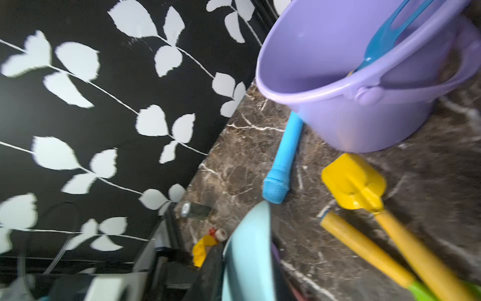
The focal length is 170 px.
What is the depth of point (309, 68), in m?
0.30
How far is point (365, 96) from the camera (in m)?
0.13
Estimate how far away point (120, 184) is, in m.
0.55
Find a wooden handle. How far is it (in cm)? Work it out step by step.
Location: (436, 275)
Edges: (413, 268), (431, 251)
Span in the image = √((431 − 413)² + (268 − 251)²) = 25 px
Physical span ≈ 2.4 cm
Distance from the camera = focal length × physical span / span in the image = 170 × 2.4 / 25 = 16.3 cm
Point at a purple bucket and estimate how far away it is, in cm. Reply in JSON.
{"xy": [379, 95], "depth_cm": 13.2}
